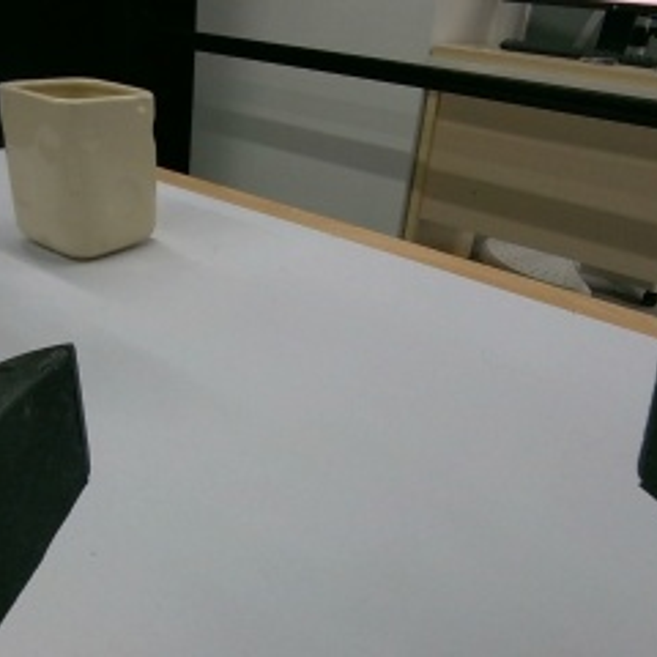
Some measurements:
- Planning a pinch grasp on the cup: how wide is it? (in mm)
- about 96 mm
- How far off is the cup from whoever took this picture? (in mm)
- about 362 mm
